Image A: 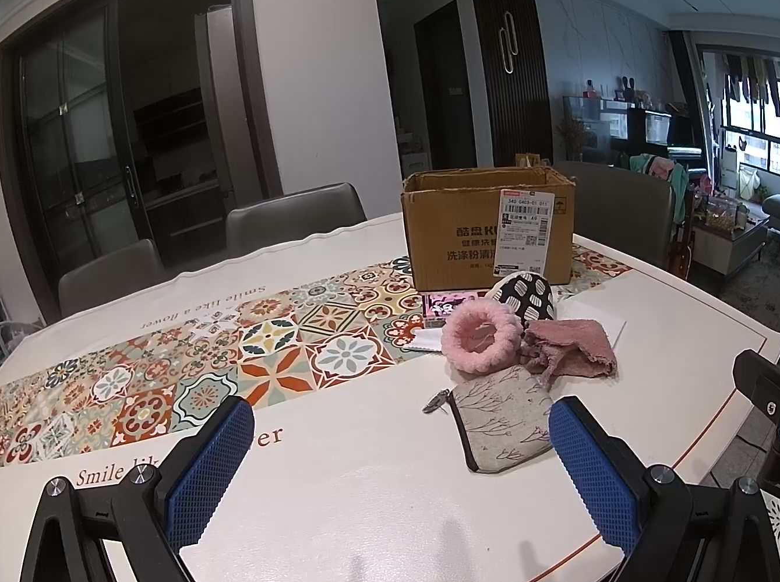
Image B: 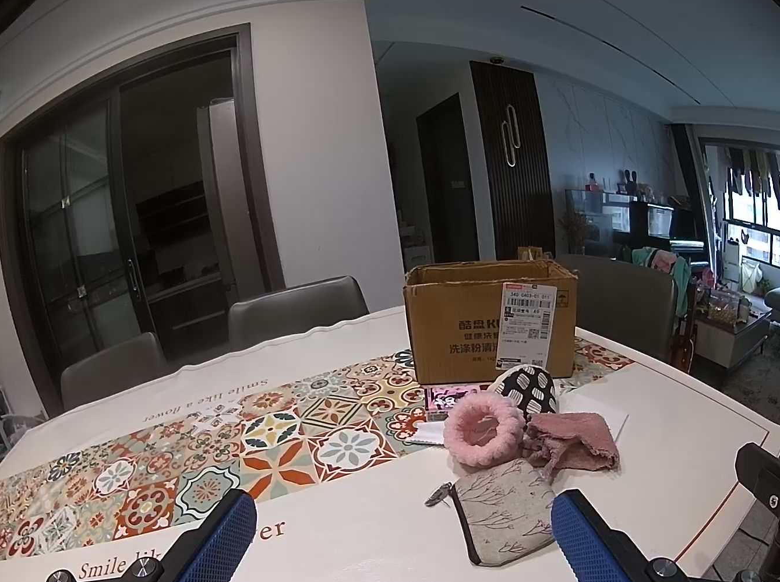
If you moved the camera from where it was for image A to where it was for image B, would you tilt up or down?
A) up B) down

A) up

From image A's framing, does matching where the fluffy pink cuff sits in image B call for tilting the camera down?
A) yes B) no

B) no

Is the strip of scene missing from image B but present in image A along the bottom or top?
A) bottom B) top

A) bottom

